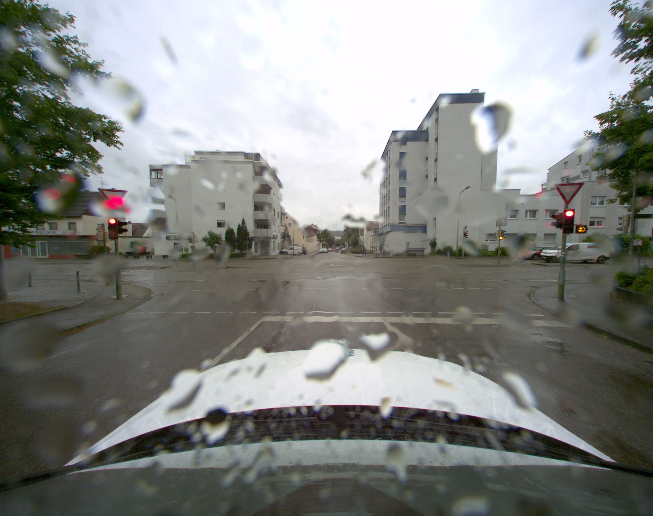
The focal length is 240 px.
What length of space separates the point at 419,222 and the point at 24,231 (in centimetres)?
3983

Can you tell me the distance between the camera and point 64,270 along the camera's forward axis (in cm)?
2284

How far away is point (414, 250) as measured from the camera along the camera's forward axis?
39.7 meters

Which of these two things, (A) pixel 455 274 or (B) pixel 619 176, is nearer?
(B) pixel 619 176

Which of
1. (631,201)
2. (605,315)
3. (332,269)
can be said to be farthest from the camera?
(332,269)

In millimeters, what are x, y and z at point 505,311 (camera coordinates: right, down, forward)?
(4863, 1502, 6801)

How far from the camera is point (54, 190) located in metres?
7.32

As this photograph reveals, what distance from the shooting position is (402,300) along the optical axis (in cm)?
842

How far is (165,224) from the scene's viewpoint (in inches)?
1585

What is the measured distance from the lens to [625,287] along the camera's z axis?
7429mm

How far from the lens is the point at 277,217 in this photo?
157 feet

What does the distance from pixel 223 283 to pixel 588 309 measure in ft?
52.1

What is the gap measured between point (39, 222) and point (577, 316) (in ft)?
50.1

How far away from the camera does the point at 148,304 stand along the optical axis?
8.99 metres

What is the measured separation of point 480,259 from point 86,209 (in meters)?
31.7

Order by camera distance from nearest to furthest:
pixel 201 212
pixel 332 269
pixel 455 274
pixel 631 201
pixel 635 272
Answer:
pixel 635 272 → pixel 631 201 → pixel 455 274 → pixel 332 269 → pixel 201 212

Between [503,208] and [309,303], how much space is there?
36453mm

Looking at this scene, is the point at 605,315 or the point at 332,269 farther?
the point at 332,269

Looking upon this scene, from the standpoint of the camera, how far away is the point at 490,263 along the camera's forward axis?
22.0 meters

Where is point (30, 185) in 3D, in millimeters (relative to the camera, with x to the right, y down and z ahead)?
(-8313, -1948, 6750)

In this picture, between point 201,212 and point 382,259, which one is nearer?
point 382,259

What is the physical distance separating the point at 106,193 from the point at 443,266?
22571mm

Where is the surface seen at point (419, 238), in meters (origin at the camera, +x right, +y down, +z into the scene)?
(14.29, -2.83, 39.46)
